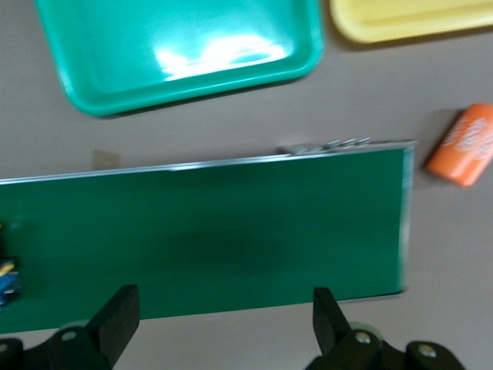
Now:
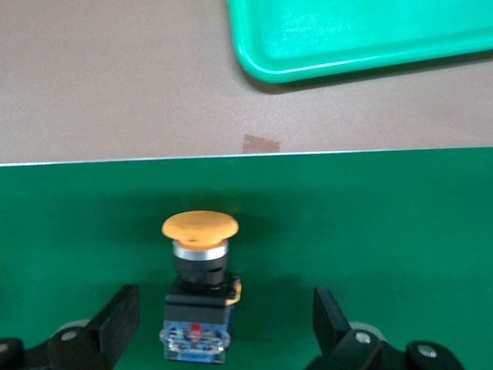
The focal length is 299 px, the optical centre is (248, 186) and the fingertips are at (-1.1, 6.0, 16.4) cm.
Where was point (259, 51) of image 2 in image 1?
[87, 90]
